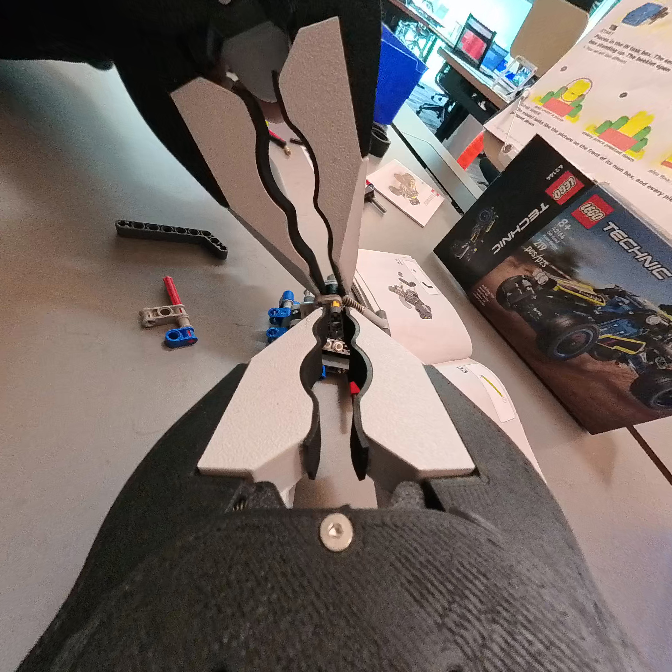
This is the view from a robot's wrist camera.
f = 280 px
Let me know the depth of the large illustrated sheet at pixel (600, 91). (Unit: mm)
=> 335 mm
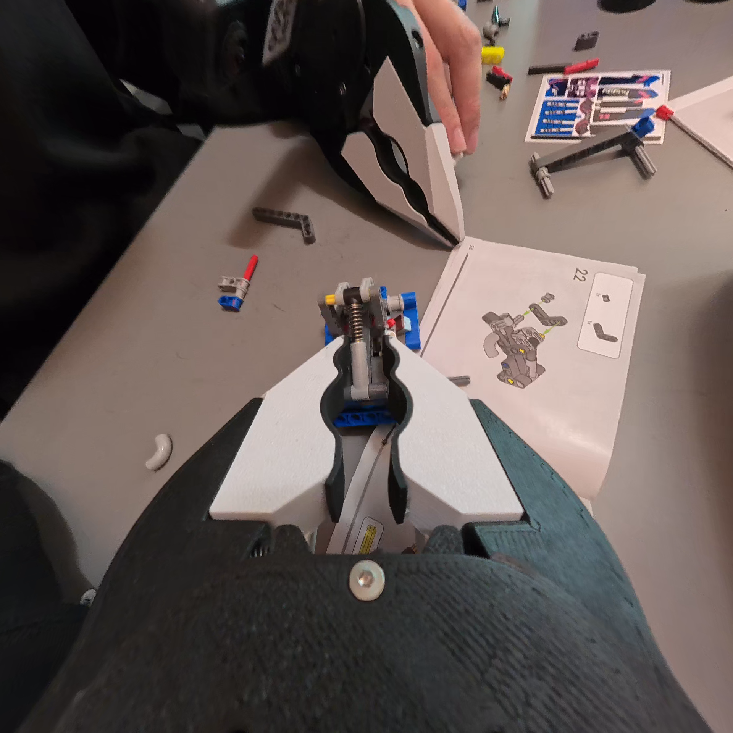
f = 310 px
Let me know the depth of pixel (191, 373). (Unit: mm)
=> 213 mm
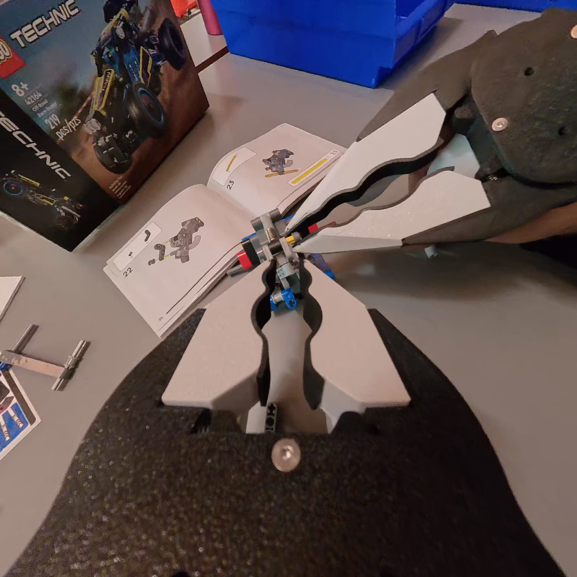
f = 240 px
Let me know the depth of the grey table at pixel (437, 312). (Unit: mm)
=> 182 mm
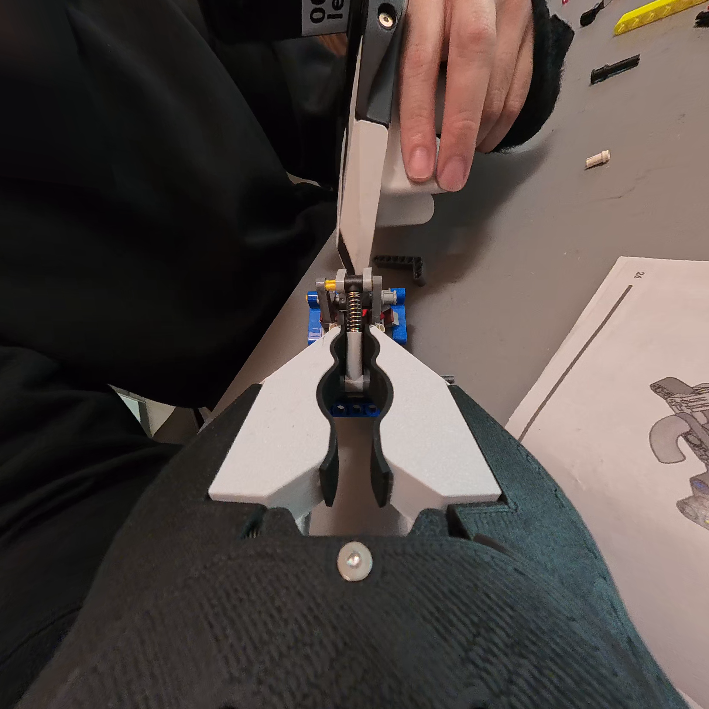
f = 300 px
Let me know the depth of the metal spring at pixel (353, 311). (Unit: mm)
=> 130 mm
